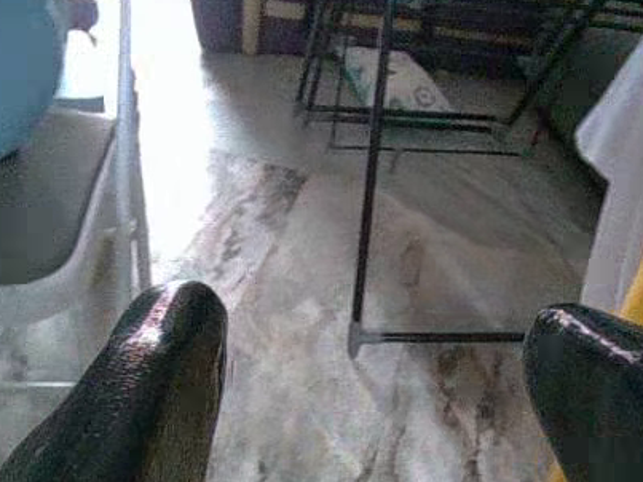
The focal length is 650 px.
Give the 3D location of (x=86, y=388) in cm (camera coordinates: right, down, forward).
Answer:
(-2.5, 1.6, 6.9)

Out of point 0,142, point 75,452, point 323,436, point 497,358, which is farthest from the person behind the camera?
point 497,358

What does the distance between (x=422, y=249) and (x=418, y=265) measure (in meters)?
0.050

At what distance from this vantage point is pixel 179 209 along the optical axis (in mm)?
1309

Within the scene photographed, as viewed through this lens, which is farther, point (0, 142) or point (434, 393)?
point (434, 393)

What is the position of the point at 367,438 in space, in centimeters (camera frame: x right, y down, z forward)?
(6.9, 28.8, 93.2)

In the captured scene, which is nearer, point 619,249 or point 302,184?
point 619,249

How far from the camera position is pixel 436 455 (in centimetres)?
92.5

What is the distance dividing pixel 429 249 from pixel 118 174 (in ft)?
2.411

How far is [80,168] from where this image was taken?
0.702 m

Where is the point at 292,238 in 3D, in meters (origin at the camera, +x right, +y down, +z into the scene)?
(-0.054, -0.004, 1.279)

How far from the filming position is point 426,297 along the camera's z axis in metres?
1.195

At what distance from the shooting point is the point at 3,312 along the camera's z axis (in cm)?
55.4

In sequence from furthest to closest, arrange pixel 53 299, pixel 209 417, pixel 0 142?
pixel 0 142
pixel 53 299
pixel 209 417

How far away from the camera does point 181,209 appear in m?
1.310

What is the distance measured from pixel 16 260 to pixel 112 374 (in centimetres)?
55.6

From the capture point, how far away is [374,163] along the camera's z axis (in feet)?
3.176

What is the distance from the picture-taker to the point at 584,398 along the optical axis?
0.083 m

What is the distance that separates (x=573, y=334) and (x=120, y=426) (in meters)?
0.060

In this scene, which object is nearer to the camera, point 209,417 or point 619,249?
point 209,417

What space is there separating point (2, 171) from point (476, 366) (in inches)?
30.11

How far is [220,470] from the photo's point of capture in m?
0.864

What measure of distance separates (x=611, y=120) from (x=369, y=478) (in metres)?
0.552
